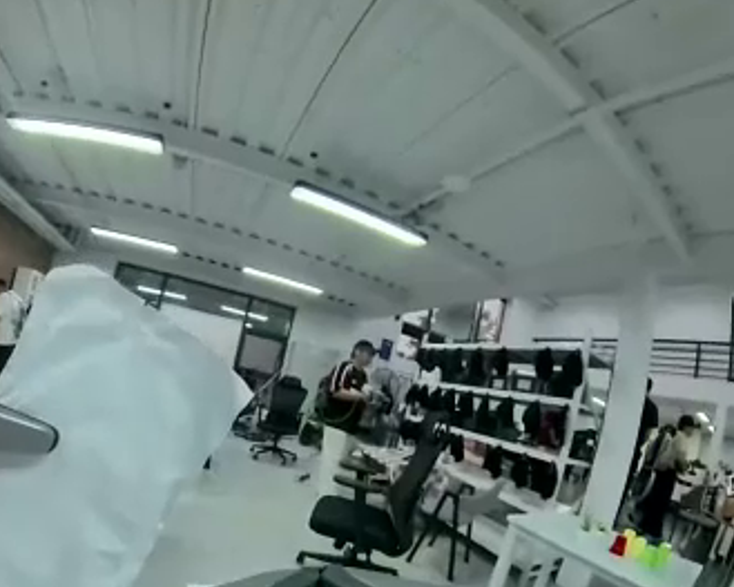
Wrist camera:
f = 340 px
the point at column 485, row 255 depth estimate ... 3.8 m
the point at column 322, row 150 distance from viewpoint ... 2.7 m
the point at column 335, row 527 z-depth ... 1.4 m
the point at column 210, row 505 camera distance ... 2.1 m
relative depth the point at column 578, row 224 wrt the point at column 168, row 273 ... -1.9 m
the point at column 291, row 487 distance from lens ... 3.0 m
